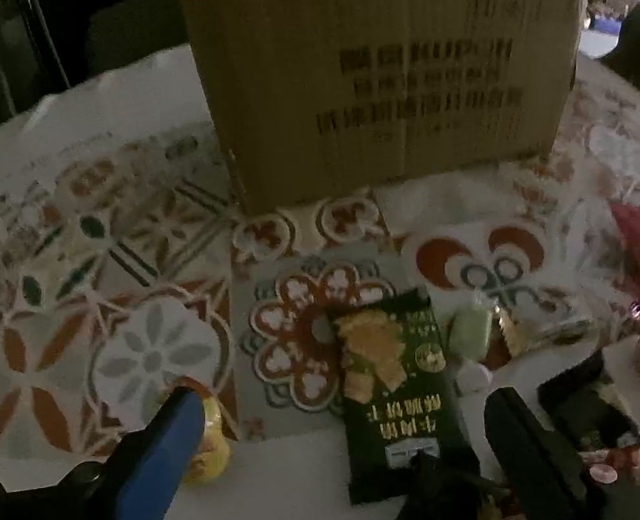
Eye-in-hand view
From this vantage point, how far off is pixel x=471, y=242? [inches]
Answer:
8.3 in
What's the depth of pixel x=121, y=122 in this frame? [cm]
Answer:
38.0 cm
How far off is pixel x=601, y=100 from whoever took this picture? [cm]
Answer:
31.8 cm
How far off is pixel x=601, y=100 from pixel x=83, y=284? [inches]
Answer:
19.1 in
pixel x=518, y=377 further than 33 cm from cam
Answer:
no
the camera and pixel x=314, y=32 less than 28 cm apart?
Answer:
yes
